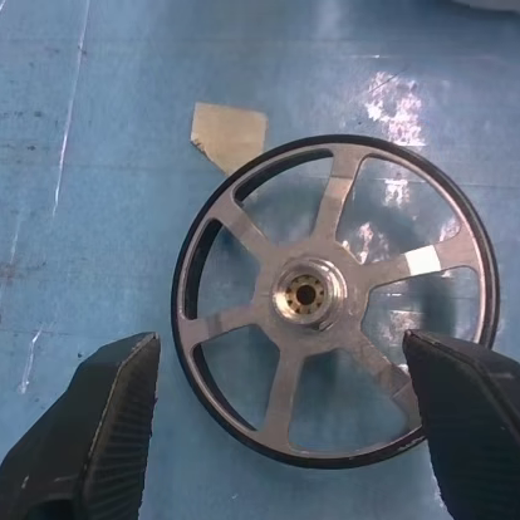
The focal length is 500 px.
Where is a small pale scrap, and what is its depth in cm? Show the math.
Pixel: (226, 132)
Opposite edges: (191, 134), (262, 145)
Size in the image = sqrt((262 - 191)^2 + (145 - 134)^2) = 72 px
Physical size: about 2.4 cm
Distance from the camera = focal length * physical size / size in the image = 500 * 2.4 / 72 = 16.7 cm
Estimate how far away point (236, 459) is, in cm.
14.4
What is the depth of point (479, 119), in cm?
14.5
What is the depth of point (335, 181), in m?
0.121
